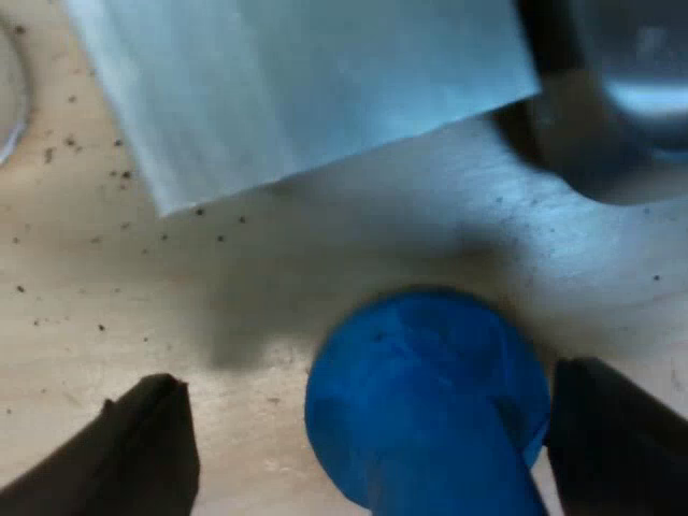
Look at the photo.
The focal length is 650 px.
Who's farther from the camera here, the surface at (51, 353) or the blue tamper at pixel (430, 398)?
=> Probably the surface at (51, 353).
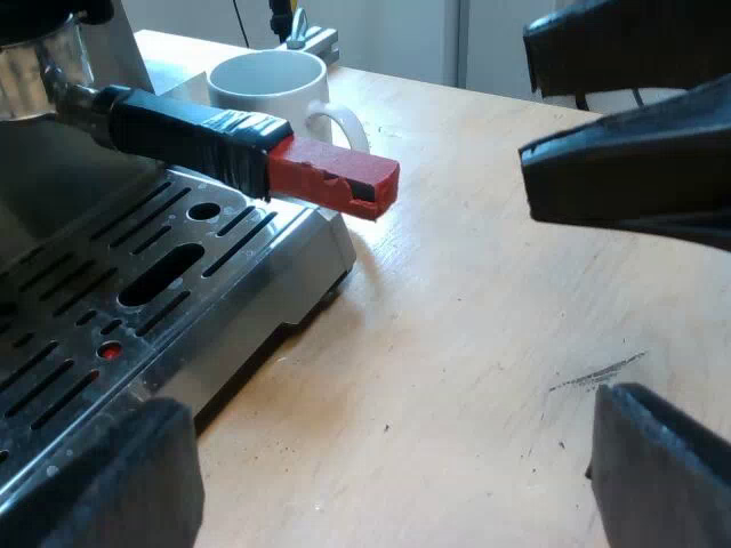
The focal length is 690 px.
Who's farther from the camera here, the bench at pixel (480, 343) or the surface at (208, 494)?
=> Probably the bench at pixel (480, 343).
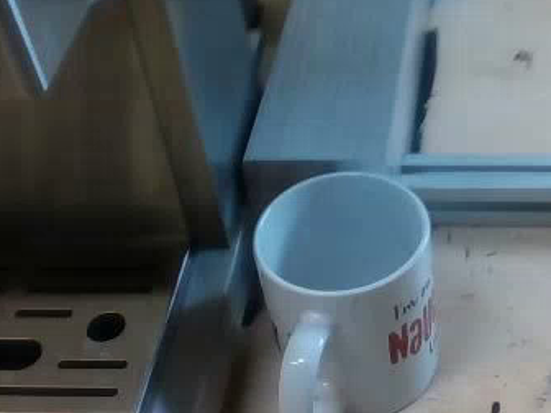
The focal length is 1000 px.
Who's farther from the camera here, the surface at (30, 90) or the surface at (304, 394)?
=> Probably the surface at (304, 394).
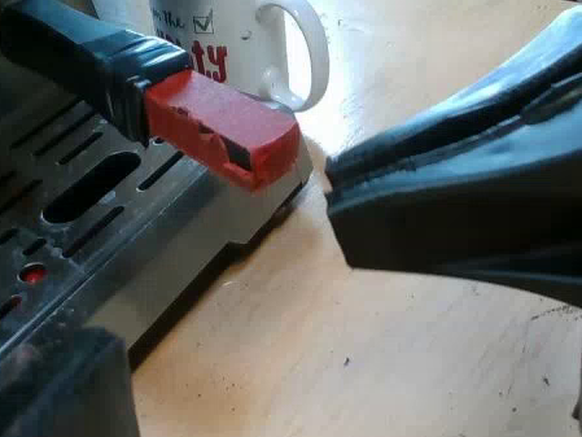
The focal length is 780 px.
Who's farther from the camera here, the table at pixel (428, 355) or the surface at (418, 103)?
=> Probably the surface at (418, 103).
